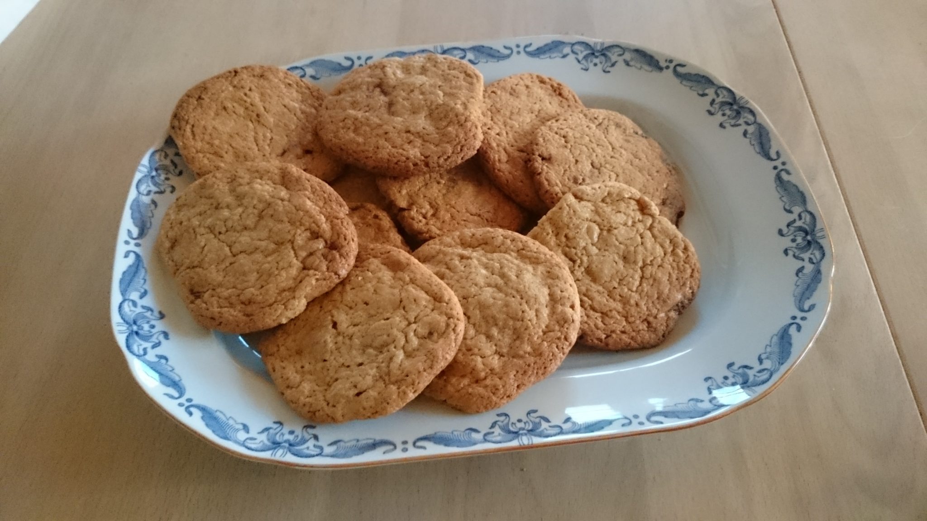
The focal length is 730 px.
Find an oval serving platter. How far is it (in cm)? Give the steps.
Position in the image: (590, 386)
Opposite edges: (133, 364), (823, 225)
Span in pixels = √((823 − 133)² + (364 − 225)²) = 704 px
Physical span ≈ 33.7 cm
Depth = focal length × physical span ÷ span in pixels = 730 × 33.7 ÷ 704 = 34.9 cm
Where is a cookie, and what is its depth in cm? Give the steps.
Position in the image: (366, 339)
Opposite edges: (283, 395), (448, 287)
Span in pixels = √((448 − 283)² + (395 − 287)²) = 197 px
Physical span ≈ 8.8 cm
Depth = focal length × physical span ÷ span in pixels = 730 × 8.8 ÷ 197 = 32.6 cm
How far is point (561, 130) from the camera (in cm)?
40.5
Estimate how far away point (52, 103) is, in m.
0.48
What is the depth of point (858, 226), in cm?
42.2
